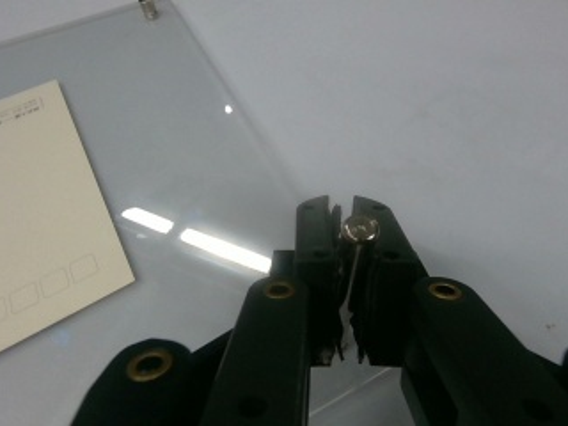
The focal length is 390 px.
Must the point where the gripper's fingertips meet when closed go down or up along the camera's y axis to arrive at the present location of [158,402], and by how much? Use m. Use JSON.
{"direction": "down", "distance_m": 0.019}

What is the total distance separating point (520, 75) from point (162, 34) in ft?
0.654

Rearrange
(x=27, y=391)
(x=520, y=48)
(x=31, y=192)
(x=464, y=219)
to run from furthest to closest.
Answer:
(x=520, y=48)
(x=31, y=192)
(x=464, y=219)
(x=27, y=391)

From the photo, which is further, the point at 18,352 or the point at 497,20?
the point at 497,20

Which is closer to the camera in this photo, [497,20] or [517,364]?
[517,364]

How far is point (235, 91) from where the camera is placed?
0.645 feet

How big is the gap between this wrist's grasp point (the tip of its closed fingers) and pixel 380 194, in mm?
52

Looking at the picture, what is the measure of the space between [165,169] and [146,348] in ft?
0.396

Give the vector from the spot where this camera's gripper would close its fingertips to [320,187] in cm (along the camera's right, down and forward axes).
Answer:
(0.1, -1.7, 4.7)

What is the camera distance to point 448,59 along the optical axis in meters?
0.199

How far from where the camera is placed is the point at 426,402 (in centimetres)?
6.6

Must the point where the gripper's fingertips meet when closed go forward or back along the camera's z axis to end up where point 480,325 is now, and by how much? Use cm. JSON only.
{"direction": "back", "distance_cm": 5.2}

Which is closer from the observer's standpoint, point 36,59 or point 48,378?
point 48,378

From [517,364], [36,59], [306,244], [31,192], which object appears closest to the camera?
[517,364]

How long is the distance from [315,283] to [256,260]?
6.6 centimetres

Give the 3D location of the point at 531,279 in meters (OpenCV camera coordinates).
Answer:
(0.086, 0.023, 0.130)

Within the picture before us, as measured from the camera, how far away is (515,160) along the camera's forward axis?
0.520 feet

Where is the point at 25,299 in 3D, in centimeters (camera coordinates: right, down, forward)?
(-9.2, 3.1, 14.2)

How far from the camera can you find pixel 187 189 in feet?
0.540

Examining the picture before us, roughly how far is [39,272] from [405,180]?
5.75 inches

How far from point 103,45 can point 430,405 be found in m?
0.247

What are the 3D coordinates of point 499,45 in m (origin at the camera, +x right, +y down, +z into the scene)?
(0.117, -0.091, 0.203)

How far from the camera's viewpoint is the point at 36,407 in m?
0.121

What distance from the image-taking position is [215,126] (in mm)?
183

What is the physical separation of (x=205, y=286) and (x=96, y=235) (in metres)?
0.051

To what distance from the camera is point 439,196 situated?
5.99 inches

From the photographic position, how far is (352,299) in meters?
0.088
